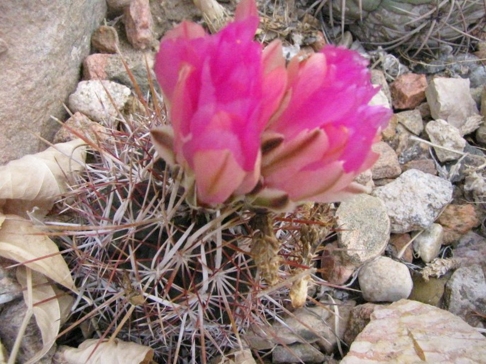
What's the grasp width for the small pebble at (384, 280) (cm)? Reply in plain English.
2 centimetres, roughly.
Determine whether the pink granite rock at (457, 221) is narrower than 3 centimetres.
yes
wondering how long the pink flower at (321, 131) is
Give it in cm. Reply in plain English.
My estimate is 5 centimetres.
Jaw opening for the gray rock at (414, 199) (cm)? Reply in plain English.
3 centimetres or so.
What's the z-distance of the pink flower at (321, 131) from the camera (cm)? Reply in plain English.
Looks like 17 centimetres.
